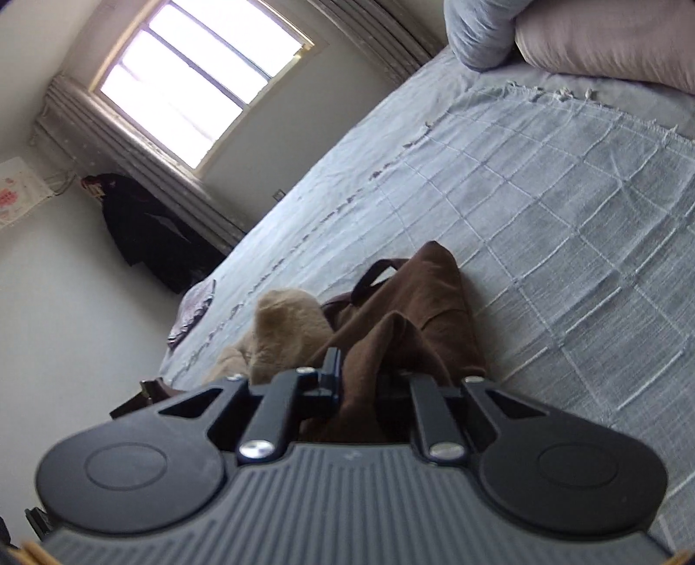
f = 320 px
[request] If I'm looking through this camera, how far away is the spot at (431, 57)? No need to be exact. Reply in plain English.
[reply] It's 175 cm away.
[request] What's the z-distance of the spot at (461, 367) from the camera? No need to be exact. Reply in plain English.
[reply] It's about 20 cm away.
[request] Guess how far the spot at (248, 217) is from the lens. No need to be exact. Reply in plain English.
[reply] The depth is 239 cm.
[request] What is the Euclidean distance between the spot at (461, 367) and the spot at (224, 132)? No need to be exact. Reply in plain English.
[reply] About 241 cm, straight-line.
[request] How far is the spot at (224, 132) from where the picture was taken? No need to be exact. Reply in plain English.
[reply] Close to 206 cm.
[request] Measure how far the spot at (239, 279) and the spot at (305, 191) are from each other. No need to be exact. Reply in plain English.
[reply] That's roughly 38 cm.
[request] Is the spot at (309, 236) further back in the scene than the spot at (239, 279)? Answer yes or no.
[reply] no
